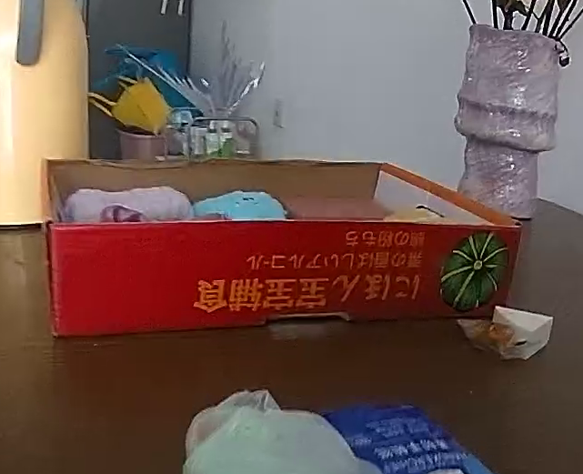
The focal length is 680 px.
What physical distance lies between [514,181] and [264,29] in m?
1.62

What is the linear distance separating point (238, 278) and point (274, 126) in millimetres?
1863

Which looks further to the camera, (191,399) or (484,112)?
(484,112)

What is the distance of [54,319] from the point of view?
1.249 ft

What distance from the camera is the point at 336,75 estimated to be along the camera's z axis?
1.82 m

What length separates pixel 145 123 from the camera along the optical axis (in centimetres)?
277.5

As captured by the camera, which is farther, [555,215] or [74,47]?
[555,215]

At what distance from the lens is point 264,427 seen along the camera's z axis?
21.4 cm

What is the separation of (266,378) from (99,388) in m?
0.09

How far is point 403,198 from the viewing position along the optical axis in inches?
24.98

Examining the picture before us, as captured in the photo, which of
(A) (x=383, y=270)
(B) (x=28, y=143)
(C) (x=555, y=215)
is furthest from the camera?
(C) (x=555, y=215)

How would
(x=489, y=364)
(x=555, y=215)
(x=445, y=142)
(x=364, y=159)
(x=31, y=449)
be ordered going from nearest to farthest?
(x=31, y=449)
(x=489, y=364)
(x=555, y=215)
(x=445, y=142)
(x=364, y=159)

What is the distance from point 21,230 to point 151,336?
26.0cm

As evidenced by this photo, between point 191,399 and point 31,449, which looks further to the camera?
point 191,399

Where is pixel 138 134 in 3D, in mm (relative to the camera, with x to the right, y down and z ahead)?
(-647, -455, 2879)

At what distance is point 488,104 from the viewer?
2.712ft

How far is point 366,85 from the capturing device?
1666 mm

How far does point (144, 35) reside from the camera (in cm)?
312.9

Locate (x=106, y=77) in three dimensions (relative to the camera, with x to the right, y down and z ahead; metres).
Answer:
(-0.821, -0.750, 2.996)

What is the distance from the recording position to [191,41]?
10.486 feet

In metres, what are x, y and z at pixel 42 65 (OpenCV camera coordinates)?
(-0.219, -0.162, 0.577)

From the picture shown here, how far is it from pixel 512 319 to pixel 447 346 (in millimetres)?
50

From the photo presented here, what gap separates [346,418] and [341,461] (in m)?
0.06
